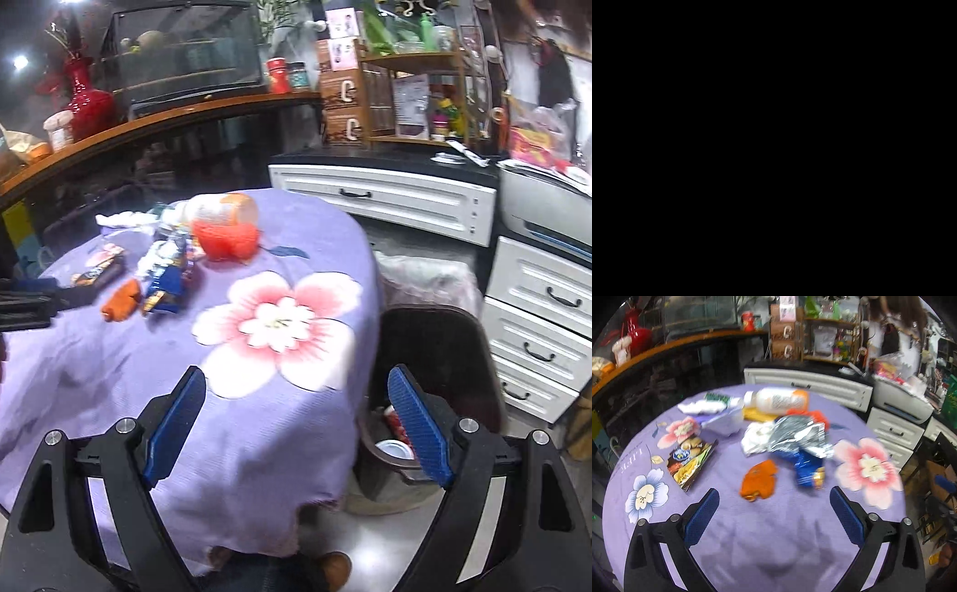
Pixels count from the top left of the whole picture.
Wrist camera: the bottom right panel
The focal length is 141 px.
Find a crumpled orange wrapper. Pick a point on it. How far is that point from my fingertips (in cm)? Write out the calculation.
Where the fingertips would meet: at (774, 485), depth ≈ 13.1 cm
Crumpled orange wrapper: at (759, 481), depth ≈ 18.2 cm
Forward = object depth - fingertip depth = 18.2 - 13.1 = 5.1 cm
Right of the fingertips ≈ -2.1 cm
Down from the fingertips ≈ 0.9 cm
Straight-line distance = √(forward² + right² + down²) = √(5.1² + (-2.1)² + 0.9²) = 5.6 cm
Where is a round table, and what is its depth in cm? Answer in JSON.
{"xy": [729, 535], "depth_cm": 14.1}
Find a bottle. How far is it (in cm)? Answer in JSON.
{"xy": [777, 400], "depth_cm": 27.4}
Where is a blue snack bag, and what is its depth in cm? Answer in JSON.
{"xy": [806, 469], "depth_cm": 18.0}
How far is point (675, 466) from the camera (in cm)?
20.8
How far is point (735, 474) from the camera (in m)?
0.211
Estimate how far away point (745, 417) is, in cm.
31.5
